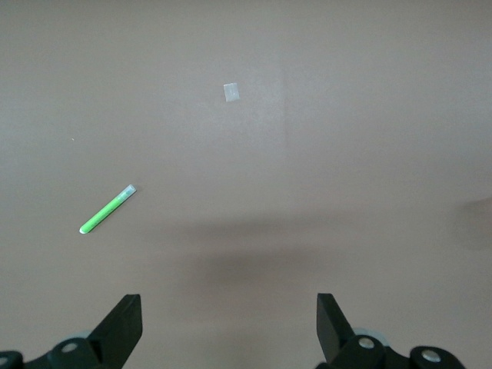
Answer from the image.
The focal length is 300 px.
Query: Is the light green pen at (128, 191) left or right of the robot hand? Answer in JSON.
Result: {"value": "left"}
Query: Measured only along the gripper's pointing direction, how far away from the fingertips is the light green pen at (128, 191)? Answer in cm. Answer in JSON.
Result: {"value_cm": 38.7}
